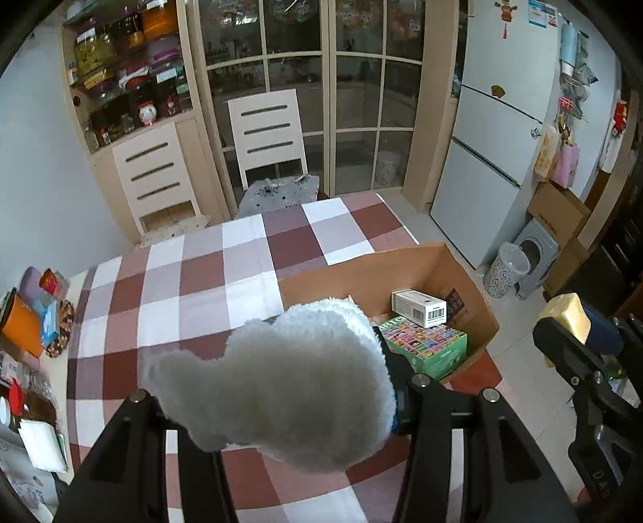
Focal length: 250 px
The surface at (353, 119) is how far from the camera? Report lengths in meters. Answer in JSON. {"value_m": 1.315}
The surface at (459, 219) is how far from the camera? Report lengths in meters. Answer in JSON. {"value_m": 1.340}
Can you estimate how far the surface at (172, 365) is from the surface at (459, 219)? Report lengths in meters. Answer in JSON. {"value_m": 1.602}
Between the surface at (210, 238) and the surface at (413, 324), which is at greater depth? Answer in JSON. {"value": "surface at (210, 238)"}
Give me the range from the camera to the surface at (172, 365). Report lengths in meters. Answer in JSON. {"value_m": 0.062}
